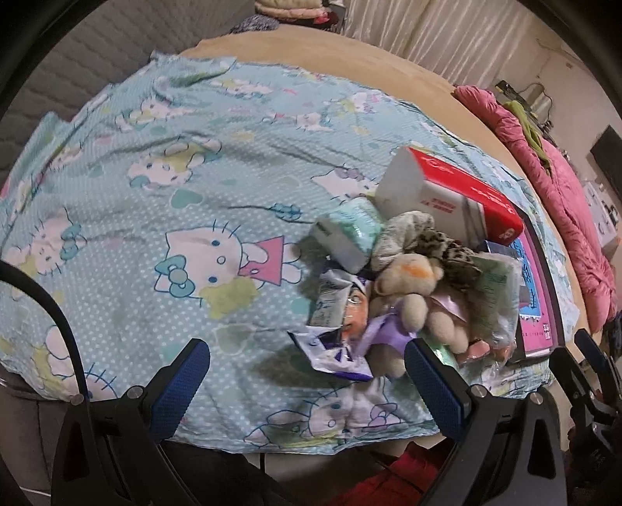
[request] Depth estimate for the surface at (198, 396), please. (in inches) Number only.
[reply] 5.6
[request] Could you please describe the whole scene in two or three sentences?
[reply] A bed is covered with a light-blue cloth printed with cartoon cats, and a pile of things sits on it, including plush toys, a red and white box and some plastic packages. Dark gripper jaws with blue pads reach in from the bottom of the view. A pink quilted cover lies to the right, and pale curtains hang in the background.
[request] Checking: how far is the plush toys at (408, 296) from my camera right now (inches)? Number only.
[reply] 6.2
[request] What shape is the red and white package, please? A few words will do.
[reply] A rectangular box
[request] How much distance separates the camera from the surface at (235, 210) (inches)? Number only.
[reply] 8.3
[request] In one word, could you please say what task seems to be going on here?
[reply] Tidying
